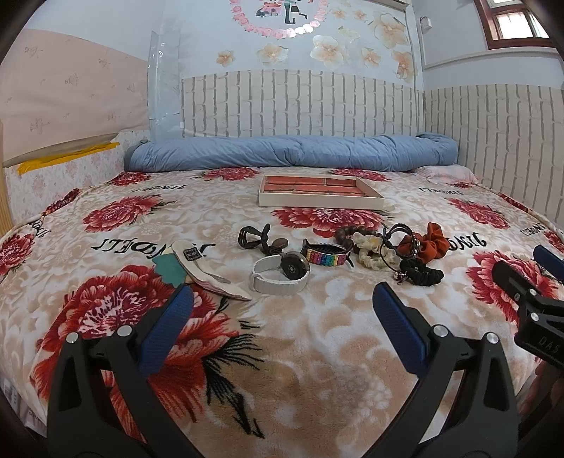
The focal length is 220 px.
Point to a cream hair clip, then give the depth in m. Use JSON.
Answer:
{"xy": [206, 269], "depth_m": 0.267}

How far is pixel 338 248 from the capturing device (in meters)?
0.33

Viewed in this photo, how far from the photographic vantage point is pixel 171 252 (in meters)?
0.25

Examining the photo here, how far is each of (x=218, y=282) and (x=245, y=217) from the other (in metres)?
0.24

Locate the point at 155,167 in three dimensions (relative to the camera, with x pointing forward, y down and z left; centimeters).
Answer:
(101.9, -30.8, 68.6)

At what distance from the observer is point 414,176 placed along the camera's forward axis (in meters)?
1.00

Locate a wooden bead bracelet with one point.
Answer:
[343, 234]

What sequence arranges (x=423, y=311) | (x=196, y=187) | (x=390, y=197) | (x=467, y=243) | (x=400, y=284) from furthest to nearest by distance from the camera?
(x=196, y=187)
(x=390, y=197)
(x=467, y=243)
(x=400, y=284)
(x=423, y=311)

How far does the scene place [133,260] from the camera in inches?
11.56

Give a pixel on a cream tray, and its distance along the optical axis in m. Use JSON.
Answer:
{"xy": [319, 203], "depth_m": 0.531}

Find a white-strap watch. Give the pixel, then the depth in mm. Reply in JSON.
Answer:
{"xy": [278, 275], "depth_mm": 291}

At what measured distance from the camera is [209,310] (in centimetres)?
21.9

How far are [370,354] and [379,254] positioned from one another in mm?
174

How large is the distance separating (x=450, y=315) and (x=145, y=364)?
28.5 cm

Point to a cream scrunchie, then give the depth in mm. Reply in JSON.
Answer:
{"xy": [370, 252], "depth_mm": 323}

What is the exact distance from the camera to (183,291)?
10.0cm

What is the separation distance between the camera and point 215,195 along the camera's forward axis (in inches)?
24.17

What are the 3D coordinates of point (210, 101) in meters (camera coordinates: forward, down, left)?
(1.272, -0.840, 0.492)

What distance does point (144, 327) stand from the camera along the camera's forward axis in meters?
0.07

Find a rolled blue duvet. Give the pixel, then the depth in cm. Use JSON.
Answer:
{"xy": [292, 153], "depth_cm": 103.0}

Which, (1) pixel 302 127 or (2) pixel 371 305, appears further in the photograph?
(1) pixel 302 127

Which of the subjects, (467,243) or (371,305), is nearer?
(371,305)

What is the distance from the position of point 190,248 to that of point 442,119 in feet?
5.58
